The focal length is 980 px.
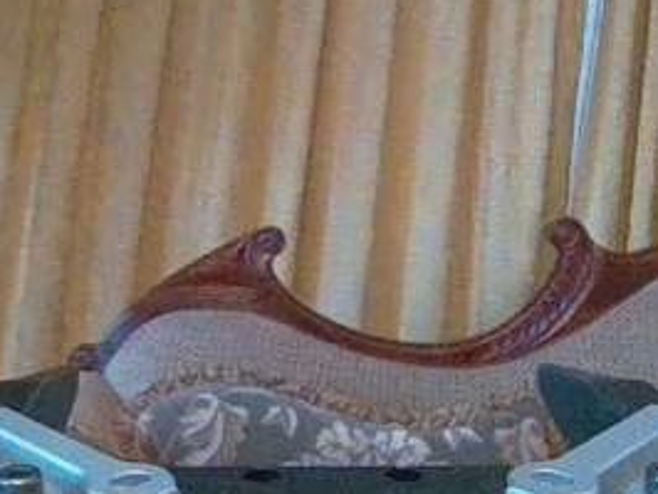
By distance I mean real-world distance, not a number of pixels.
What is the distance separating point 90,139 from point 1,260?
0.370m

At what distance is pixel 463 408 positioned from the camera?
5.530 ft

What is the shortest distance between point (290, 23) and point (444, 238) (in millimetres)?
634

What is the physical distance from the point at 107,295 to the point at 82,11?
690 millimetres

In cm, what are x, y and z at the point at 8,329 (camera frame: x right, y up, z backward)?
(-78.2, -20.2, -235.4)

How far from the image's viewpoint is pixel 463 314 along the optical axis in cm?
237.9

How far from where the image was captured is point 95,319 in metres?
2.344

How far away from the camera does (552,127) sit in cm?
233.7

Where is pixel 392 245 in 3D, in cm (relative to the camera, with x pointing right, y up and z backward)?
(14.9, 0.6, -237.8)

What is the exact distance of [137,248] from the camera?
233.6cm

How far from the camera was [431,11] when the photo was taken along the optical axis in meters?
2.320

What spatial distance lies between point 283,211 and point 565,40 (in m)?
0.785

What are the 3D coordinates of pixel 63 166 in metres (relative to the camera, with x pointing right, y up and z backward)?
(-0.643, 0.195, -2.314)

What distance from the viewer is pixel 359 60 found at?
2.317 meters

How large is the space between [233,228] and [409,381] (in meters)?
0.699

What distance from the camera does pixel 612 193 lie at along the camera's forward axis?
7.757 feet

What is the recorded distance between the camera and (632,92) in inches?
92.71
